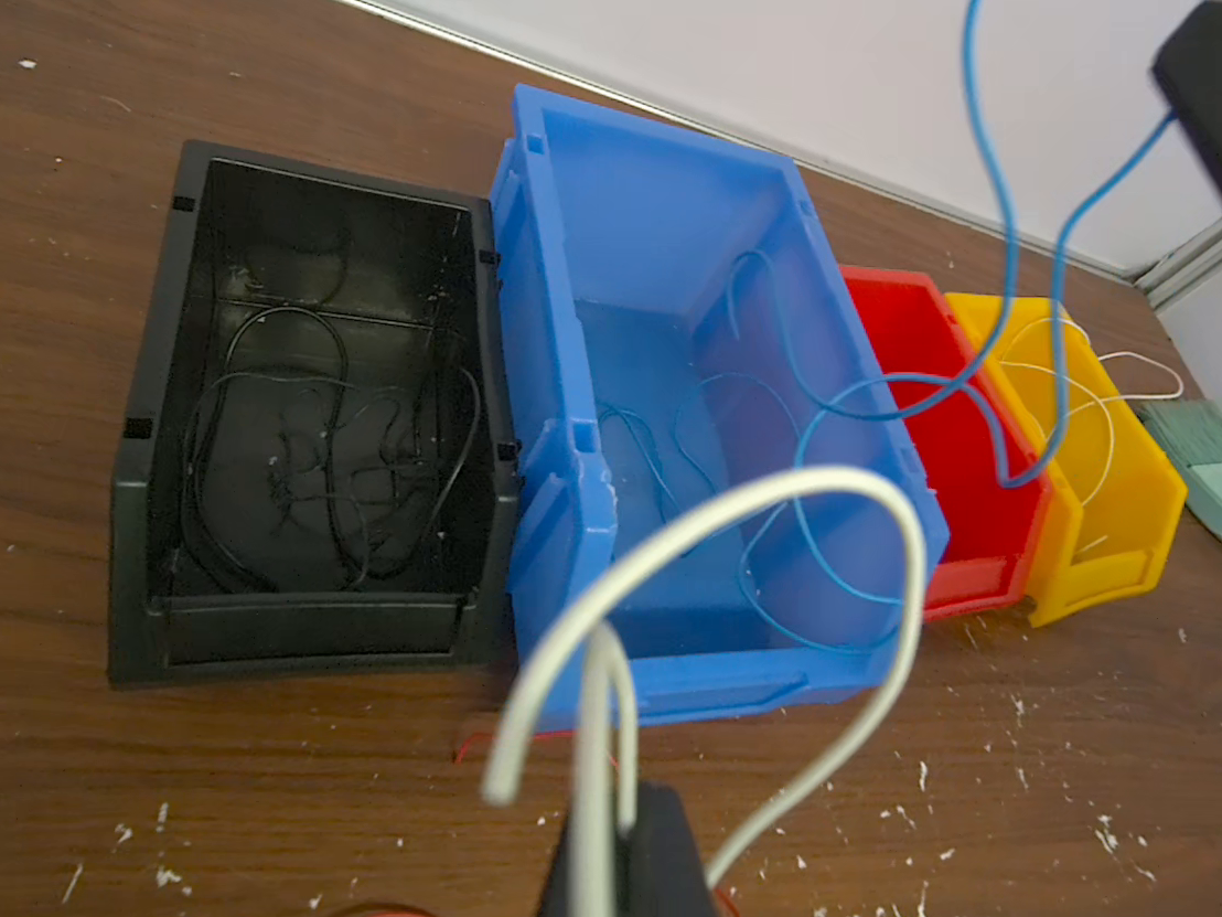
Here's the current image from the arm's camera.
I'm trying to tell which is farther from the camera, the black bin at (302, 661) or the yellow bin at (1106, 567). The yellow bin.
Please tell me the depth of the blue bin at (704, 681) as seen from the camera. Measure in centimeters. About 27.6 centimeters.
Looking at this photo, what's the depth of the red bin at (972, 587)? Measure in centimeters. About 39.4 centimeters.
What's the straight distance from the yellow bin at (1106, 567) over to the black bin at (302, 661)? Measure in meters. About 0.431 meters.
